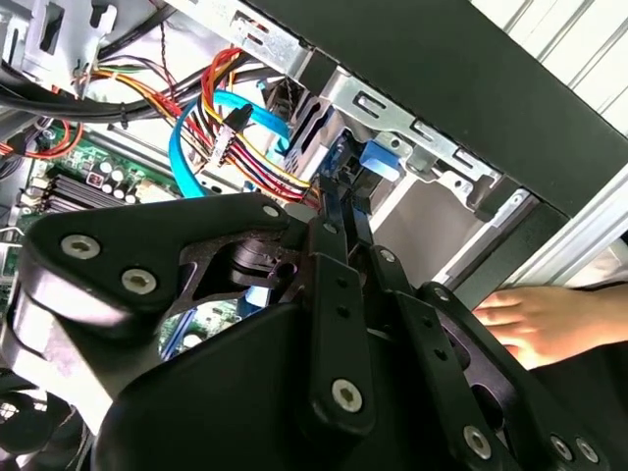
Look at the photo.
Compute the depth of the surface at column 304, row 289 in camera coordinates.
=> 9 centimeters
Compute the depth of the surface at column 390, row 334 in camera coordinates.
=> 10 centimeters
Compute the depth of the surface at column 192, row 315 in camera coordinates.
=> 39 centimeters
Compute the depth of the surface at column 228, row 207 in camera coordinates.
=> 10 centimeters
